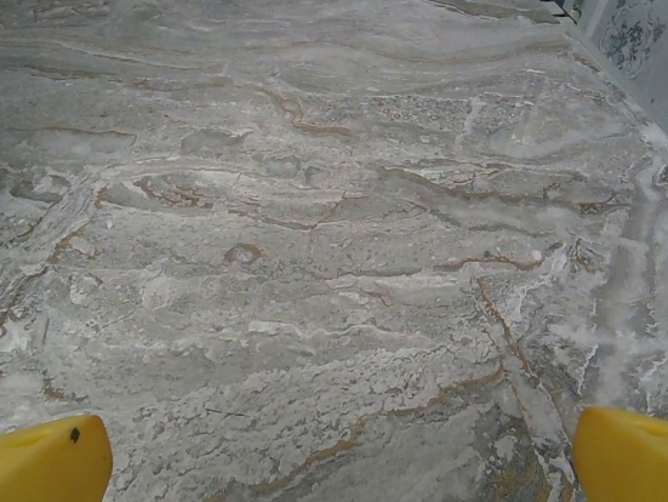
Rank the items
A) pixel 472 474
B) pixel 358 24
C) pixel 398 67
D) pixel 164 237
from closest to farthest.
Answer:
pixel 472 474 → pixel 164 237 → pixel 398 67 → pixel 358 24

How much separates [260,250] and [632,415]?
0.14 metres

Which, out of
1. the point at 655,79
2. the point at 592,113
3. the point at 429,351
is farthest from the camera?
the point at 655,79

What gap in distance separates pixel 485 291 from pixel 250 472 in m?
0.11

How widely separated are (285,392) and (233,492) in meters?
0.03

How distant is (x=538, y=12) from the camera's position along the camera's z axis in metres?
0.35

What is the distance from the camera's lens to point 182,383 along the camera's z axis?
0.16 metres

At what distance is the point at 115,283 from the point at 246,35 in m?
0.21

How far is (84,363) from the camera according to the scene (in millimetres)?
163

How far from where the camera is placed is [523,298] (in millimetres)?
185

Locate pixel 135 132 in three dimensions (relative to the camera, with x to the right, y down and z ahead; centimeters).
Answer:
(-10.3, -6.1, 24.6)

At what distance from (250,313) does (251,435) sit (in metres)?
0.05

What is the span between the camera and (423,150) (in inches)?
9.59

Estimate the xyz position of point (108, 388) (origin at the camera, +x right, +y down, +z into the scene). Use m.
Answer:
(-0.075, 0.046, 0.157)

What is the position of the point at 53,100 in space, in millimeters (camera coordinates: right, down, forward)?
(-155, -84, 262)

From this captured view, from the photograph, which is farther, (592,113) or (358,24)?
(358,24)

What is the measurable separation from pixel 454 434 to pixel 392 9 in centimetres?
31.1

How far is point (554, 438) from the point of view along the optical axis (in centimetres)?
15.1

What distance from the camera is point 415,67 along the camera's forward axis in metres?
0.30

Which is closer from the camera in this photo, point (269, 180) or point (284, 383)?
point (284, 383)

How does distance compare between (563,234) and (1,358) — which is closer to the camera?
(1,358)

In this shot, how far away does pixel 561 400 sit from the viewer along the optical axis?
159mm

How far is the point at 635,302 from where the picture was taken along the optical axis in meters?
0.19
